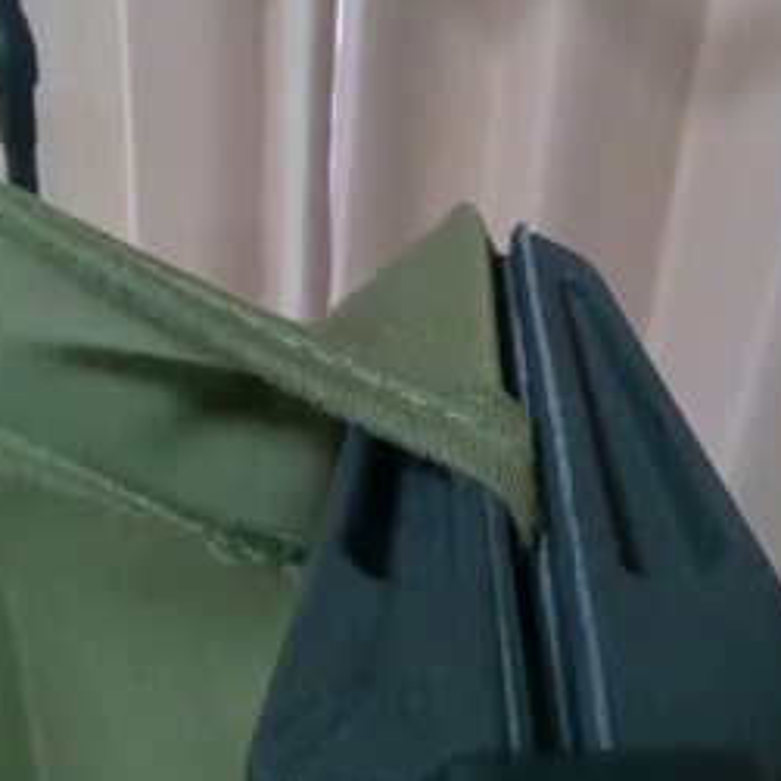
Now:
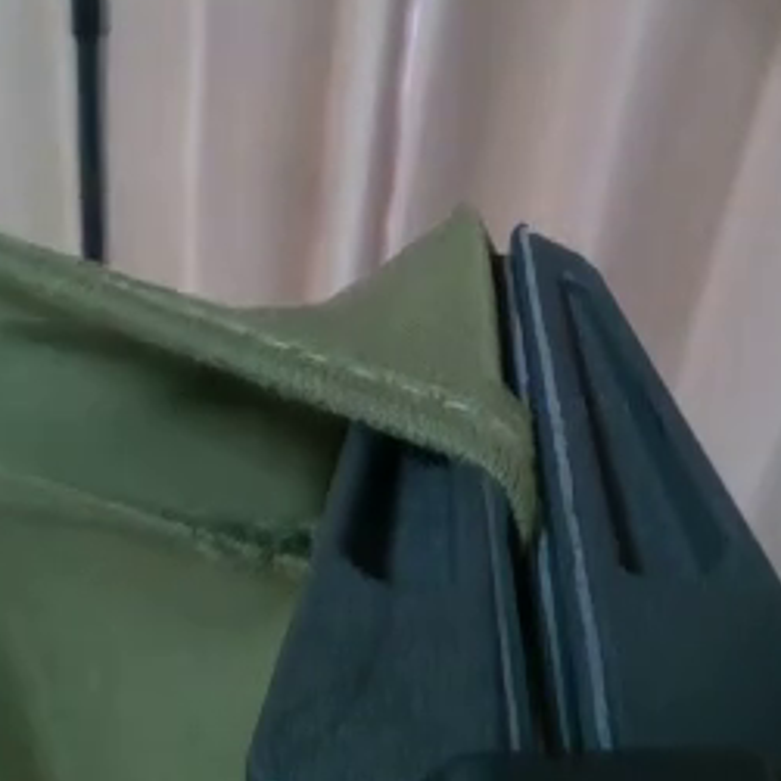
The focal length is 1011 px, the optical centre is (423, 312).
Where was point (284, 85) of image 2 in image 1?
[219, 172]
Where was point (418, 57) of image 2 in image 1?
[346, 135]
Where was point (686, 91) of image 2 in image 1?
[605, 147]
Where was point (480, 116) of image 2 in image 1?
[412, 187]
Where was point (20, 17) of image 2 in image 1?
out of view
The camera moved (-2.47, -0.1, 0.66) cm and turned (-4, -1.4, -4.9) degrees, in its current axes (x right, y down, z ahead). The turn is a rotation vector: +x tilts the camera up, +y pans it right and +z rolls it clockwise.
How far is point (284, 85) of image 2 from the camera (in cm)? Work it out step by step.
Match in image 1: (219, 172)
Lens distortion: small
With the camera's turn undone = (219, 172) rotated by (4, 1.4, 4.9) degrees = (258, 84)
Disparity in x = 258 - 284 = -26 px
Pixels from centre = 258 - 423 = -165 px
Depth = (focal length * move right - pixels from centre * move ahead) / disparity = (1011 * (-2.47) - (-165) * 0.66) / (-26) = (-2497.17 - (-108.9)) / (-26) = -2388.27 / (-26) = 91.9 cm
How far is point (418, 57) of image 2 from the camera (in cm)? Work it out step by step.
Match in image 1: (346, 135)
Lens distortion: small
With the camera's turn undone = (346, 135) rotated by (4, 1.4, 4.9) degrees = (388, 57)
Disparity in x = 388 - 418 = -30 px
Pixels from centre = 388 - 423 = -35 px
Depth = (focal length * move right - pixels from centre * move ahead) / disparity = (1011 * (-2.47) - (-35) * 0.66) / (-30) = (-2497.17 - (-23.1)) / (-30) = -2474.07 / (-30) = 82.5 cm
